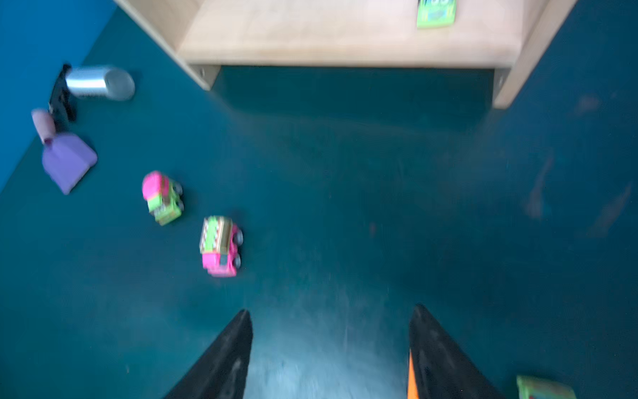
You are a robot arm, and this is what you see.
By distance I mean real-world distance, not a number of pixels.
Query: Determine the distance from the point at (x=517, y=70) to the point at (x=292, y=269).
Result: 26.0 cm
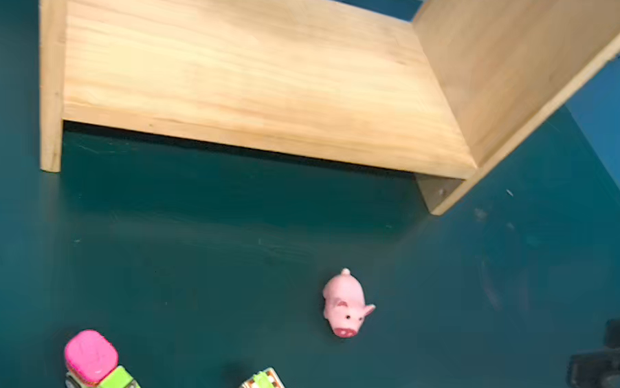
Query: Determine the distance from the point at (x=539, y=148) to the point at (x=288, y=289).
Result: 49.0 cm
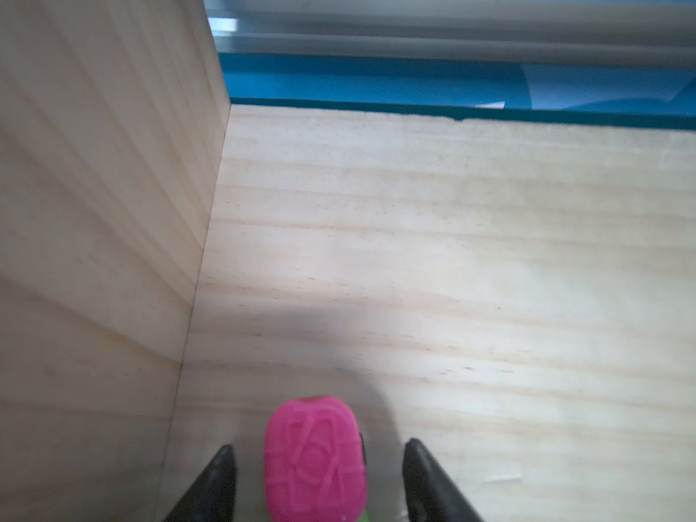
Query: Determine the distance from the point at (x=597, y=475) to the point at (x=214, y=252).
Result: 15.8 cm
